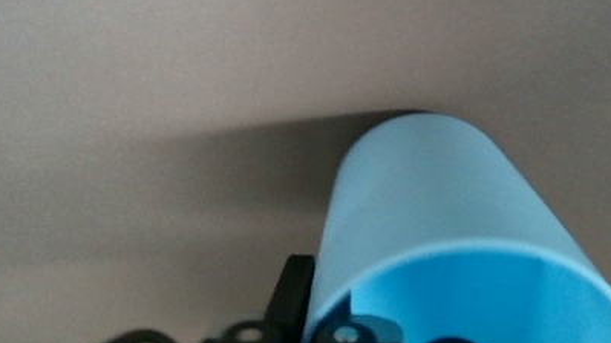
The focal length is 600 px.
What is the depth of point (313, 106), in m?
0.19
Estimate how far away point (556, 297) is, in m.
0.16
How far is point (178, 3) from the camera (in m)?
0.18
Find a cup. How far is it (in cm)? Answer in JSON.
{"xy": [441, 242], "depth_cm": 11.5}
